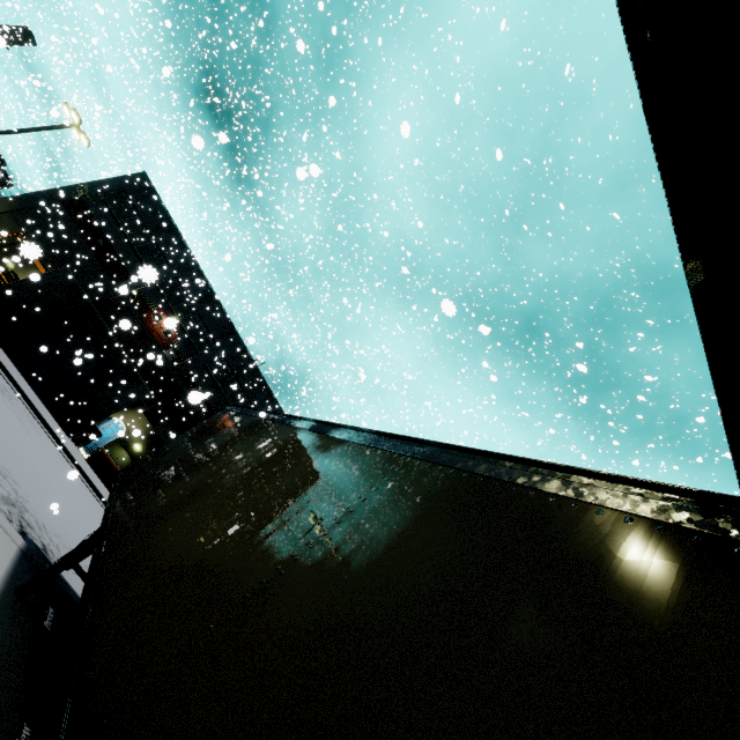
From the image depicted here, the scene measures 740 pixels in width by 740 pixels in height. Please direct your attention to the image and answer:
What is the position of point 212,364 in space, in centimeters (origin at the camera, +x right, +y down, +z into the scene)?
(-1481, -49, 3472)

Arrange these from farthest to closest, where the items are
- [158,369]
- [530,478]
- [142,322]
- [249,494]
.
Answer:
1. [158,369]
2. [142,322]
3. [249,494]
4. [530,478]

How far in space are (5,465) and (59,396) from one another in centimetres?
1621

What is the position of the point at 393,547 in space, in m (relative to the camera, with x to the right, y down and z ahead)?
(0.14, 1.02, 2.13)

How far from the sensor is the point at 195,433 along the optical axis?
26.9ft

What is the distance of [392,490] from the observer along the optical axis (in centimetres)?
266

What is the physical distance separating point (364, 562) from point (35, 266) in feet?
121

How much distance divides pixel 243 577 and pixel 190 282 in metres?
36.4

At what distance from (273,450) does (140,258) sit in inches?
1360

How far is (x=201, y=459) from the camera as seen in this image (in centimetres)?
589

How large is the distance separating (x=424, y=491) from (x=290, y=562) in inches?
39.3

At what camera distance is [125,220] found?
3152cm

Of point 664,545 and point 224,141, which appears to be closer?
point 664,545

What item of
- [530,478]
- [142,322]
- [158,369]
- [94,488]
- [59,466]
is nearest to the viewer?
[530,478]

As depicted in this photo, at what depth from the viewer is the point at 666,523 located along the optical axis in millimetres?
1533

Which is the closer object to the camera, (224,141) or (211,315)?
(224,141)

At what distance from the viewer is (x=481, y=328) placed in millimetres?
5219

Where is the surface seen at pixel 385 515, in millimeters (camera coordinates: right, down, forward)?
(103, 957, 2441)

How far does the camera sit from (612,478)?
1.89 m

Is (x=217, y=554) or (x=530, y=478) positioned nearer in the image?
(x=530, y=478)

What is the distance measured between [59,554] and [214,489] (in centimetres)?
712

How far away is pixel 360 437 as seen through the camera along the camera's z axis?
3775mm

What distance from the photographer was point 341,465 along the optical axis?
342cm
